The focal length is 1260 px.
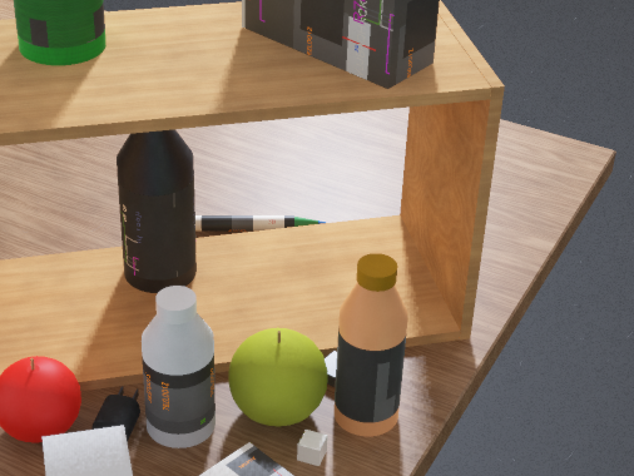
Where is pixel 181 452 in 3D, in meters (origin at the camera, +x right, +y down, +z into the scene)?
(-0.106, 0.167, 0.983)

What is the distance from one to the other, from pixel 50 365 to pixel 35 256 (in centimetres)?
21.9

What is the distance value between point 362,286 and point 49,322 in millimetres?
308

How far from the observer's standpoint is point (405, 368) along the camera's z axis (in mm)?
1071

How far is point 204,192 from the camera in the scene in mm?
1280

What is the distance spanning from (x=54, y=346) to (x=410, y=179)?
1.201 feet

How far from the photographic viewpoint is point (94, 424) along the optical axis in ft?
3.21

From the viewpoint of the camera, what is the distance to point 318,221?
122.8 centimetres

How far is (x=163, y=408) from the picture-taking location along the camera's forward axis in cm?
96.5

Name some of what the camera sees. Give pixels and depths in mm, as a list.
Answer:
- bottle (178, 371): 940 mm
- cube (312, 447): 967 mm

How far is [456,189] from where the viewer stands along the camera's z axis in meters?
1.07

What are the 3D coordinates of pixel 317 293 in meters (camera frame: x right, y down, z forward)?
(0.001, 0.050, 1.134)

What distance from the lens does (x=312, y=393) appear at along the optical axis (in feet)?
3.21

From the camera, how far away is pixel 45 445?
0.91 meters

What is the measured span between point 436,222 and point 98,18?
0.35 meters
